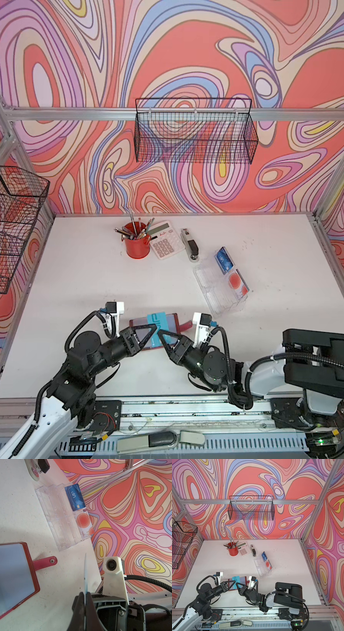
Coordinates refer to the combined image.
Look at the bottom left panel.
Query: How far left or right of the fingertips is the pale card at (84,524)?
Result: Right: 0.8 cm.
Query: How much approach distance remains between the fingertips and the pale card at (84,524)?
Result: 30.6 cm.
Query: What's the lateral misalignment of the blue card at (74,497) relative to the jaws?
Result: Left: 3.0 cm.
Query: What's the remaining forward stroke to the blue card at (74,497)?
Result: 33.7 cm.
